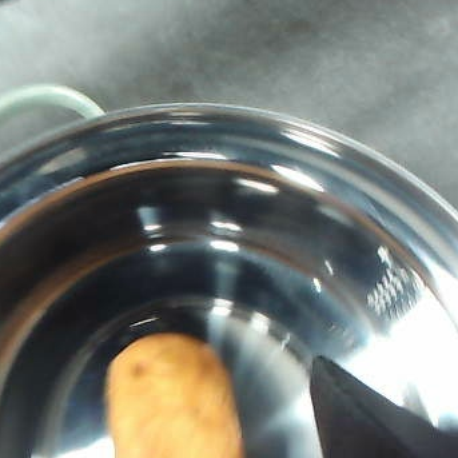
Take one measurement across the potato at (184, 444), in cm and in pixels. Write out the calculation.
Real span: about 4.6 cm
Endpoints: (115, 451), (240, 440)
Apparent span = sqrt((240 - 115)^2 + (451 - 440)^2) = 125 px
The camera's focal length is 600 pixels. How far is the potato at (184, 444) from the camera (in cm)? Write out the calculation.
Depth = focal length * real span / apparent span = 600 * 4.6 / 125 = 22.1 cm
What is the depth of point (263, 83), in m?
0.373
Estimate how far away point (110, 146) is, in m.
0.215
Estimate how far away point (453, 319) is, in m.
0.190
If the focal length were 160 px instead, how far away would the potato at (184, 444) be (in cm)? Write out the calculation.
Depth = focal length * real span / apparent span = 160 * 4.6 / 125 = 5.9 cm
